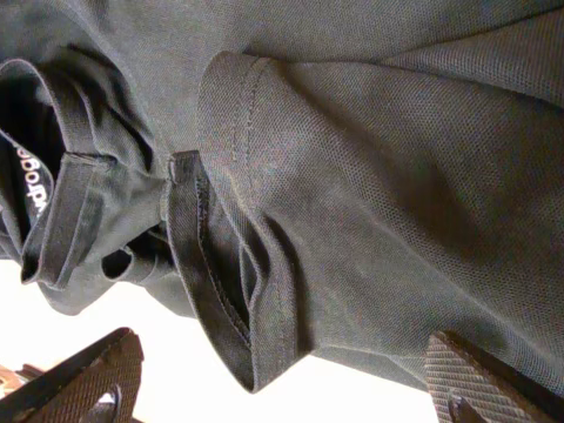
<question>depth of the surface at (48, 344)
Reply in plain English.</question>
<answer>Around 537 mm.</answer>
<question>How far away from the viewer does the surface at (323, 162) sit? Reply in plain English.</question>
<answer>111 mm, roughly.</answer>
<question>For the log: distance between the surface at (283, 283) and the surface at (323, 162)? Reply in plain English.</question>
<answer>Close to 48 mm.</answer>
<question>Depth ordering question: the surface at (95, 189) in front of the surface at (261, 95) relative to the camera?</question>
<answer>No</answer>
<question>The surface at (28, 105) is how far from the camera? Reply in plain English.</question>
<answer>Depth: 217 mm.</answer>
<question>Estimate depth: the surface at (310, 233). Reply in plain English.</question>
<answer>Depth: 126 mm.</answer>
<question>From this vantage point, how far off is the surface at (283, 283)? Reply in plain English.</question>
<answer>The depth is 135 mm.</answer>
